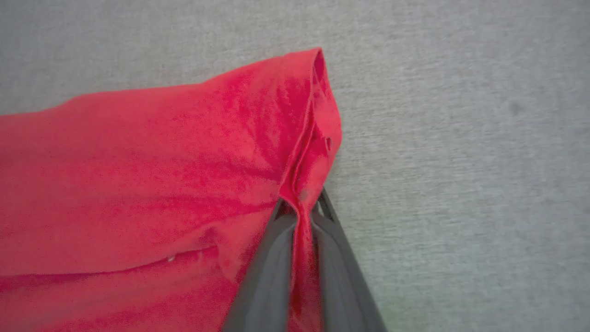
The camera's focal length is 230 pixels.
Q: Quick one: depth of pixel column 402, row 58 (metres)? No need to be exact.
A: 0.11 metres
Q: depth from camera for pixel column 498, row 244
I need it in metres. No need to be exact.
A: 0.10 metres
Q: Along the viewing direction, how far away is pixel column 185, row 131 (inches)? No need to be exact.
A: 4 inches
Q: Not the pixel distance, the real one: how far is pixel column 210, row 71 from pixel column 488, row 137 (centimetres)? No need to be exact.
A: 14 centimetres
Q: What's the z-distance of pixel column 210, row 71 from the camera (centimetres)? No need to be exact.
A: 12 centimetres
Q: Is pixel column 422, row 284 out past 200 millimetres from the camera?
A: no
